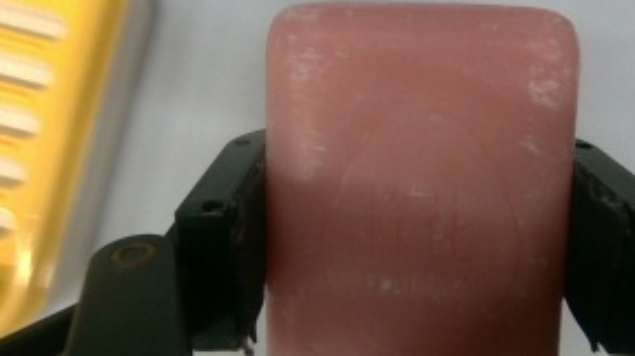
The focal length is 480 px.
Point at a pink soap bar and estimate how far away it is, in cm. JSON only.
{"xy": [421, 93], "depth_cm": 7.6}
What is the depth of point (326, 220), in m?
0.078
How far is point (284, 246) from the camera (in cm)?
8.1
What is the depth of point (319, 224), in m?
0.079
